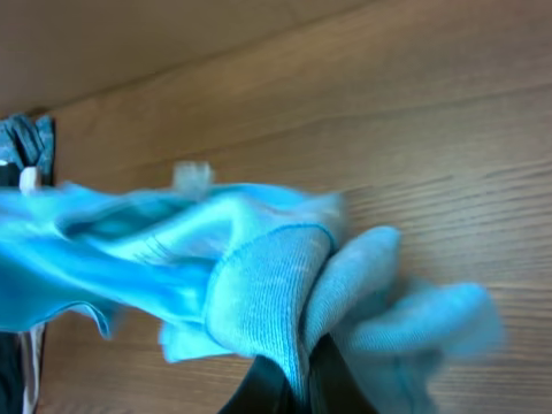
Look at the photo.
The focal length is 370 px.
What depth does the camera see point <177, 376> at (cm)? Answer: 52
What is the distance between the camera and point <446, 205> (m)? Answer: 0.40
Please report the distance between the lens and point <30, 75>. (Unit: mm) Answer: 673
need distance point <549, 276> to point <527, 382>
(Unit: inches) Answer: 4
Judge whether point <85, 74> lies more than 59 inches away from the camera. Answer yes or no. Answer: no
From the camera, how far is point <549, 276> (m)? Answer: 0.34
